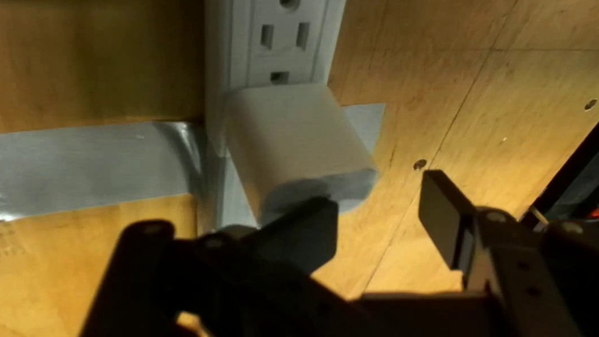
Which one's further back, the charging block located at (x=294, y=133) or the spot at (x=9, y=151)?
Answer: spot at (x=9, y=151)
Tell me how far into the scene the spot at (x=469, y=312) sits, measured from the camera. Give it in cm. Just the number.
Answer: 8.8
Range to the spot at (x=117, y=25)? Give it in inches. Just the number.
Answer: 5.9
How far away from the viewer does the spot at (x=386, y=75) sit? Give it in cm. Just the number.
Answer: 20.7
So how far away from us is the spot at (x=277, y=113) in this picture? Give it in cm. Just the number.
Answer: 14.3
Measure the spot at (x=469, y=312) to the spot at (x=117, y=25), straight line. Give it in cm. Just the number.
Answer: 14.3
